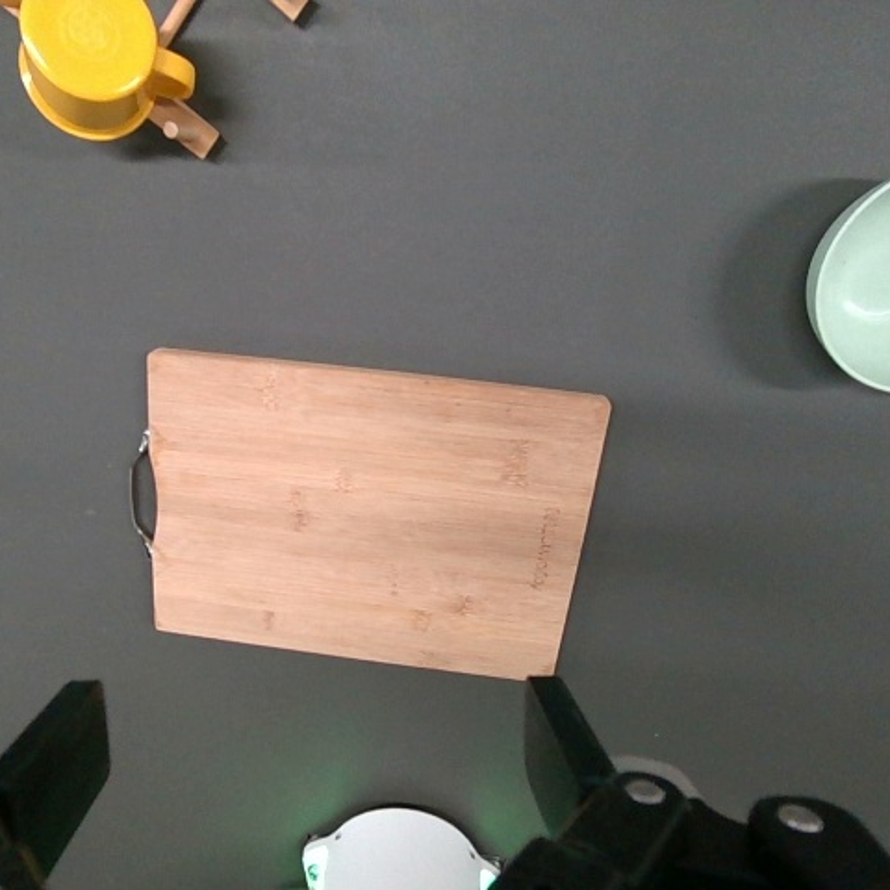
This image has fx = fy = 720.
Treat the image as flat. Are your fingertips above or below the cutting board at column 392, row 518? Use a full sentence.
The fingertips appear below the cutting board at column 392, row 518 in the image.
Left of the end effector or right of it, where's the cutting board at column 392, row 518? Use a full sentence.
Measured against the claw, the cutting board at column 392, row 518 lies right.
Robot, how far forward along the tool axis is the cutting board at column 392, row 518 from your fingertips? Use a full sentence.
Measured along the approach axis, the fingertips are short of the cutting board at column 392, row 518 by 37.6cm.
